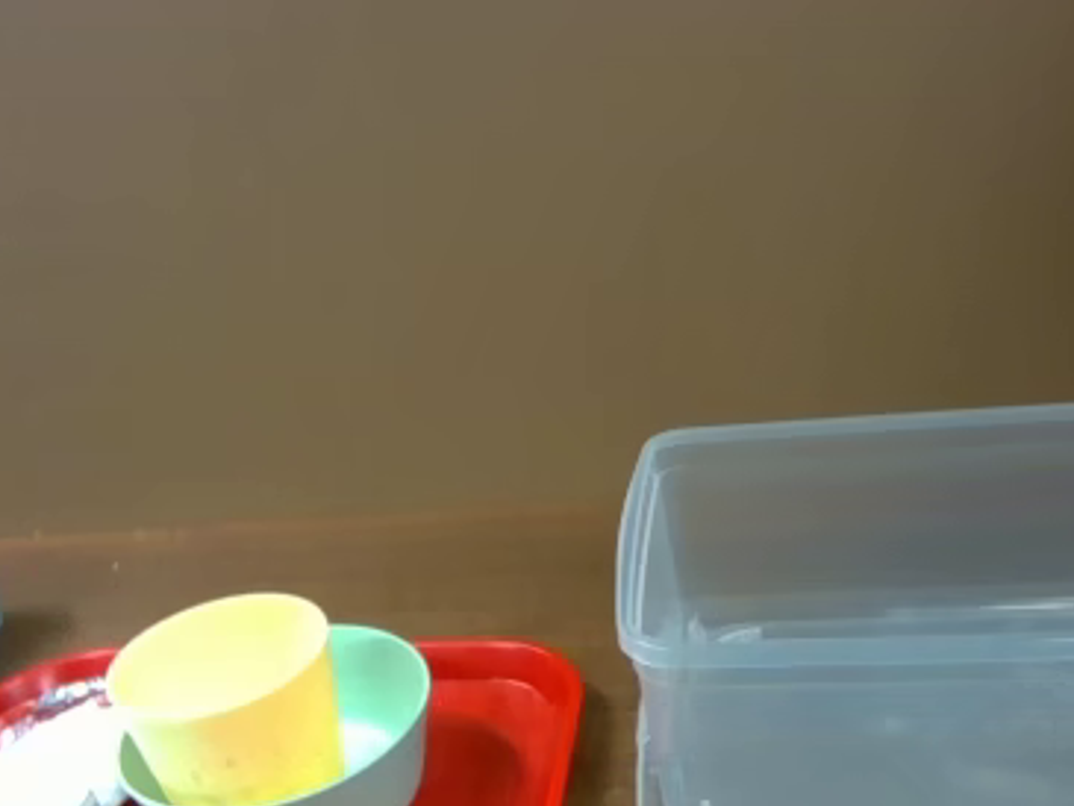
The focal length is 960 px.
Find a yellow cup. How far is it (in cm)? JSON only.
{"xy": [195, 675], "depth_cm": 33.8}
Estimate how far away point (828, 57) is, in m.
0.498
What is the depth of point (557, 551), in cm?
57.1
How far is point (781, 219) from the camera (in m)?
0.538
